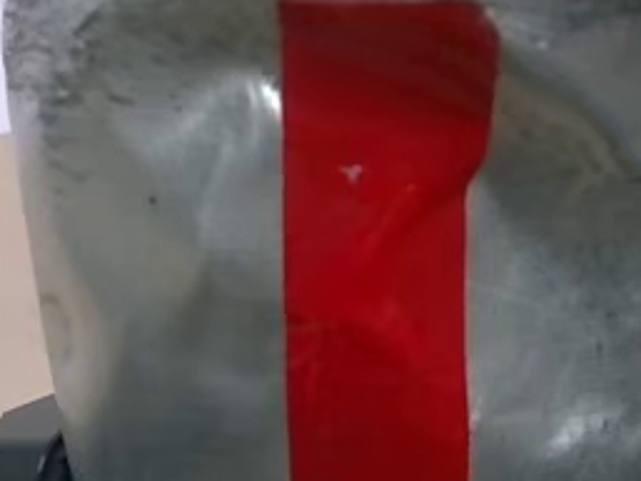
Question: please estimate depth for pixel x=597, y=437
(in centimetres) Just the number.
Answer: 7

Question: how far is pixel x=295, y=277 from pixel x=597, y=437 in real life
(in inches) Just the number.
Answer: 1

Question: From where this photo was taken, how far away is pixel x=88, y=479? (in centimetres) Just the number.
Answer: 7

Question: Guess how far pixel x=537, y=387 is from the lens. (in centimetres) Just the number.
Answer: 6

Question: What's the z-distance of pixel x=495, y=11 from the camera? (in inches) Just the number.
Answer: 2

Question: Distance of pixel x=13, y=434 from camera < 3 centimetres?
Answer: No

